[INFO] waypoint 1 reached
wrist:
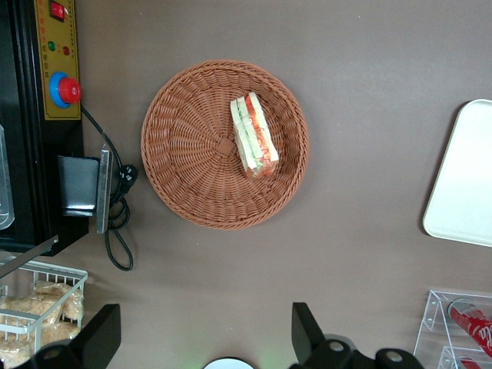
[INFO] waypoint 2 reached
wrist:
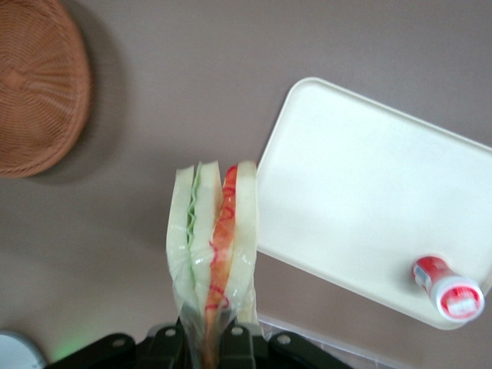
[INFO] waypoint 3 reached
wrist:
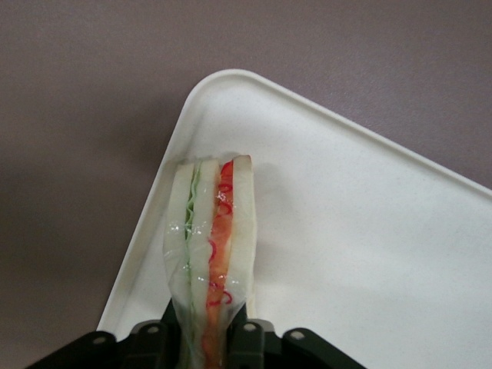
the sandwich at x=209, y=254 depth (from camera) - 133 mm
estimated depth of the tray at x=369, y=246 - 210 mm
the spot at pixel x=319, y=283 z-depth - 218 mm
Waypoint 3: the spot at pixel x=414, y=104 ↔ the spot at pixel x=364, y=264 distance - 113 mm
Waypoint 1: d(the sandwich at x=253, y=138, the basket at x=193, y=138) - 147 mm
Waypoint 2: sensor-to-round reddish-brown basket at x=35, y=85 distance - 454 mm
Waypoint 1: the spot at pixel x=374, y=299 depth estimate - 627 mm
